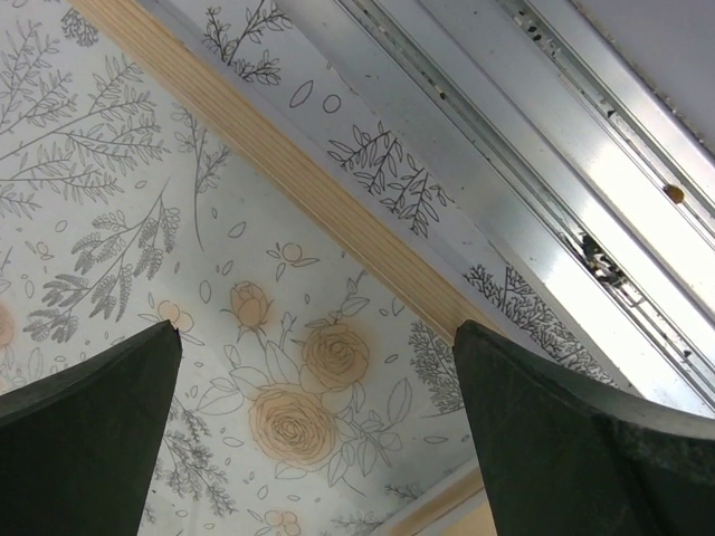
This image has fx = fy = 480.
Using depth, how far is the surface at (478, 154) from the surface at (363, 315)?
about 6.9 centimetres
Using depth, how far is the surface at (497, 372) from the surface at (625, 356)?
about 7.8 centimetres
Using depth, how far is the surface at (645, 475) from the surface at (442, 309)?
about 10.1 centimetres
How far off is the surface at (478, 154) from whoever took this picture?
about 16.0 centimetres
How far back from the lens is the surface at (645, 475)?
about 6.5 centimetres
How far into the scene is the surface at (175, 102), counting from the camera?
about 17.5 centimetres
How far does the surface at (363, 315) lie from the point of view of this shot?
about 18.2 centimetres
